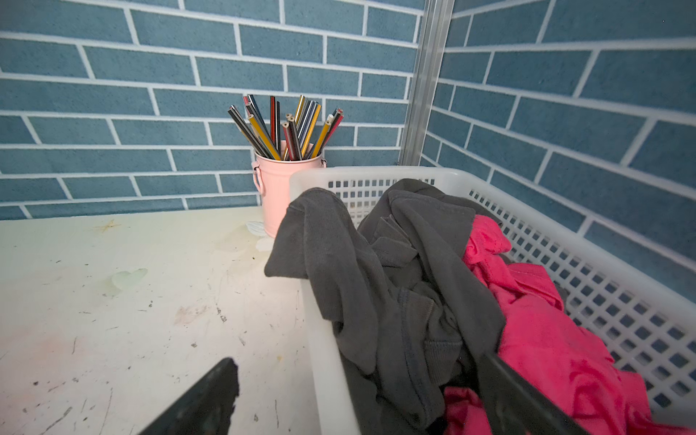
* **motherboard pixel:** not in this picture
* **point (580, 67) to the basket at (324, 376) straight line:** 34.0 cm
